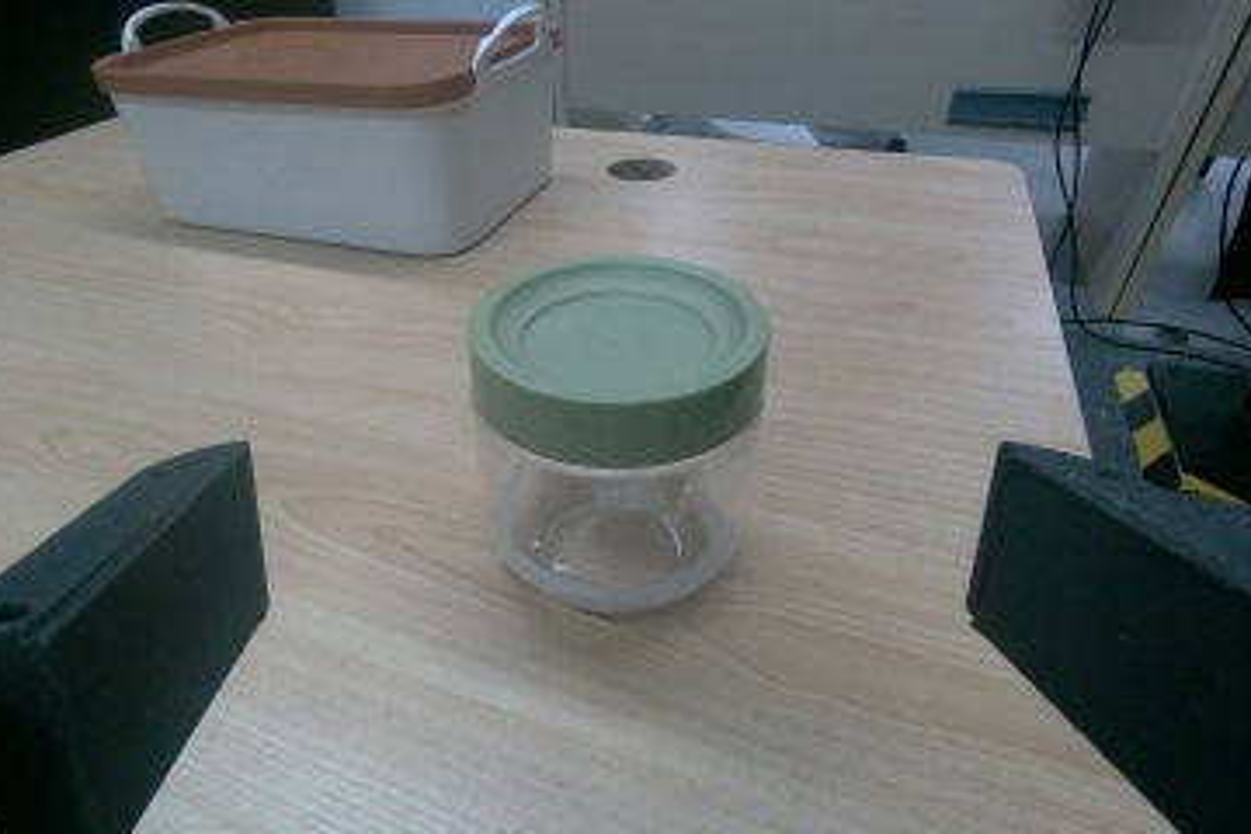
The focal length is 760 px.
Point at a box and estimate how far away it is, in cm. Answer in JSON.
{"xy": [331, 123], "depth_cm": 48.4}
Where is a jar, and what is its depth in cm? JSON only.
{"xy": [620, 429], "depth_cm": 20.9}
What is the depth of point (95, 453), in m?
0.371
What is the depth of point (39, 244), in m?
0.595
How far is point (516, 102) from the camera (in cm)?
54.3
